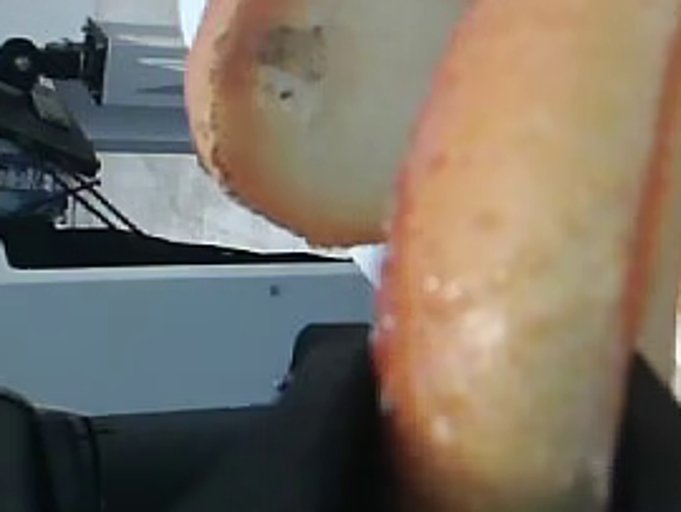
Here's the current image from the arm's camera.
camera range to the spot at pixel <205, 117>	30.8 cm
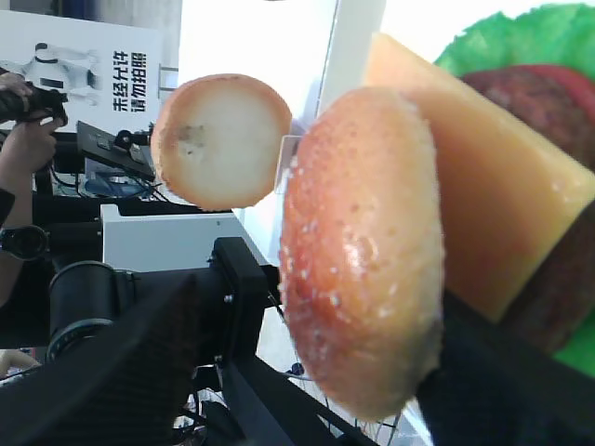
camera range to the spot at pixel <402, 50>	14.7 cm
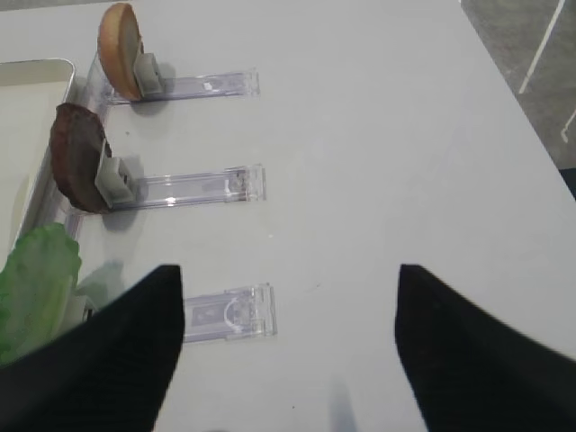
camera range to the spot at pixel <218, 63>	52.4 cm
